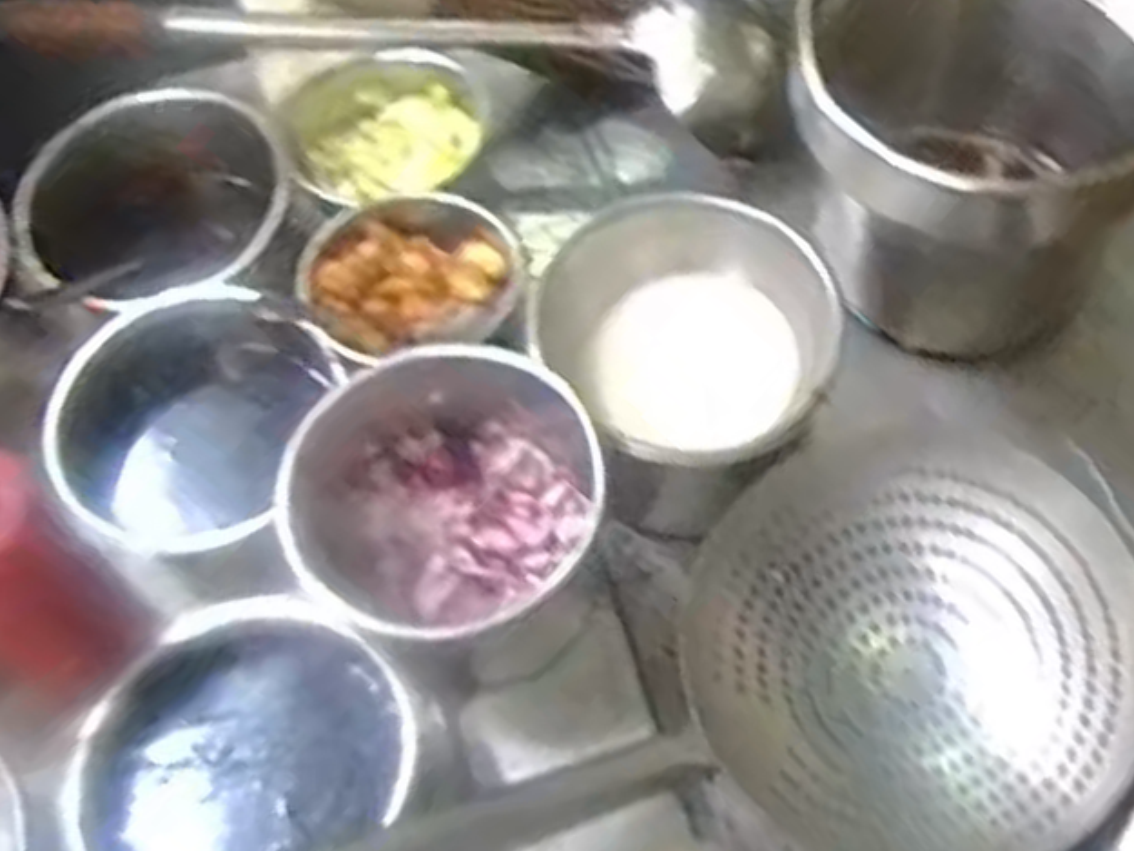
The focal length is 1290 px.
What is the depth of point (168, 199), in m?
0.73
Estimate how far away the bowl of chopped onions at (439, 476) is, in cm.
67.4
